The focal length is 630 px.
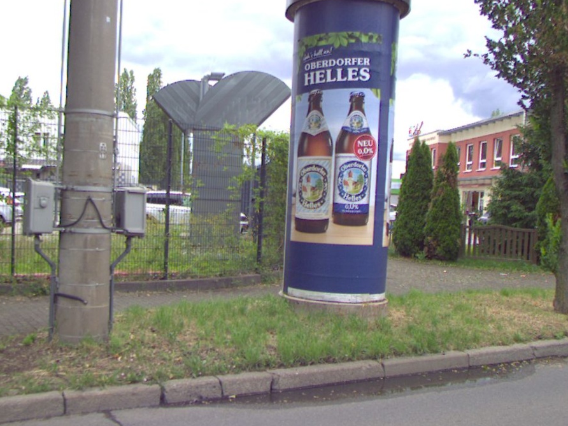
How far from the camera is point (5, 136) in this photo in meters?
8.65

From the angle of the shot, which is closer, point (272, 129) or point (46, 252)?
point (46, 252)

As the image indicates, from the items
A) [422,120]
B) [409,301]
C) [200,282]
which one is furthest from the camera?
[422,120]

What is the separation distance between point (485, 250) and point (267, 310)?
13.8m

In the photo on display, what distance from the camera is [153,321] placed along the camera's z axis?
6794 millimetres

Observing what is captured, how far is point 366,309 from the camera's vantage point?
8095 mm

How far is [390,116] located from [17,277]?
574 cm

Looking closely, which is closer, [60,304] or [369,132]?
[60,304]

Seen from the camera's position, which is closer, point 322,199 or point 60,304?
point 60,304

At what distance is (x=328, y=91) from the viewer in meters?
8.03

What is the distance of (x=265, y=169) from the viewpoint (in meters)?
12.0

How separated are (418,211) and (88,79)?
14448mm

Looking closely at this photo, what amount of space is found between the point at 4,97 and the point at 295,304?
4.98m

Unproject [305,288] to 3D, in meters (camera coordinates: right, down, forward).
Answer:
(0.26, 0.94, 8.22)

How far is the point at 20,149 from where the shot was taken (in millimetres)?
8927

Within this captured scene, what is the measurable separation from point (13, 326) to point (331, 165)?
4205 mm

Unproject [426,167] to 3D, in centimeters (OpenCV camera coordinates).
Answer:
(411, -126, 1938)

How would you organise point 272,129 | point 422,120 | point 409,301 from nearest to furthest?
point 409,301 → point 272,129 → point 422,120

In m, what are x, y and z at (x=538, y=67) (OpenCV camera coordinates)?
(3.41, -1.90, 9.29)

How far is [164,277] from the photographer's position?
1013 centimetres

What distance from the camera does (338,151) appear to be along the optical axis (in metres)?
8.04

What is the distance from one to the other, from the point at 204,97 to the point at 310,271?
7.13m

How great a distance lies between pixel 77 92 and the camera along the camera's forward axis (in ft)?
19.5
